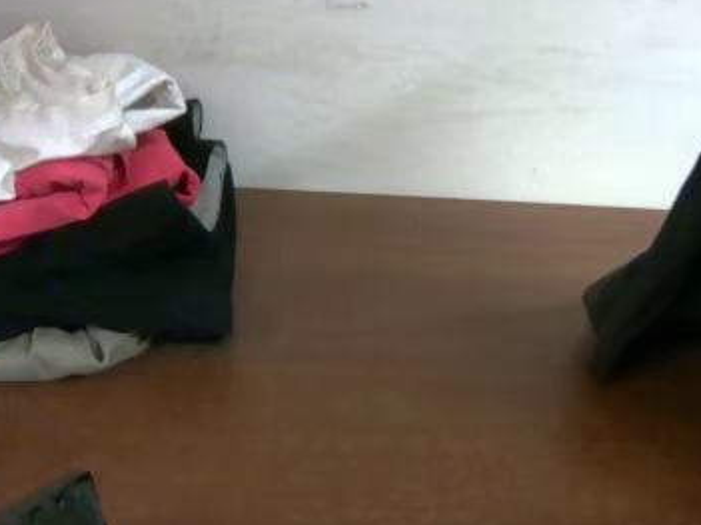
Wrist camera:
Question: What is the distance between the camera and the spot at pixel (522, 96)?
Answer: 573 millimeters from the camera.

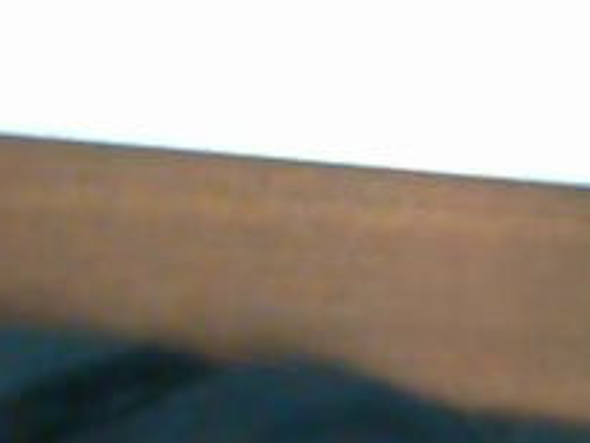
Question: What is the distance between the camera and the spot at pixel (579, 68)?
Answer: 335 millimeters from the camera.

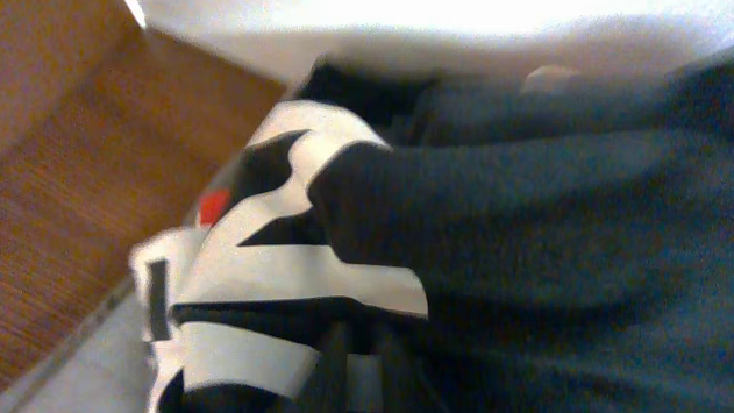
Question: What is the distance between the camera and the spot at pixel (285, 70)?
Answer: 265 millimeters from the camera.

